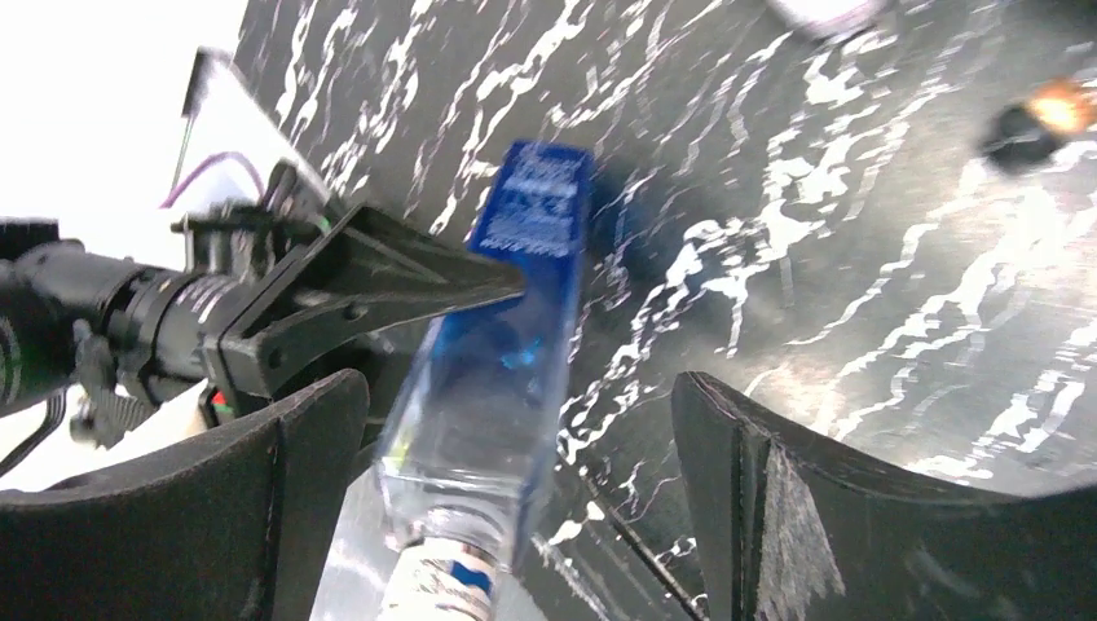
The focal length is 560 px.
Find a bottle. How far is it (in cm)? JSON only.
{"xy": [466, 456], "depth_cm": 18.7}
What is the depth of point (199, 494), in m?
0.079
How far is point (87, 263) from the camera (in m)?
0.233
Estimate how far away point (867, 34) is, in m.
0.309
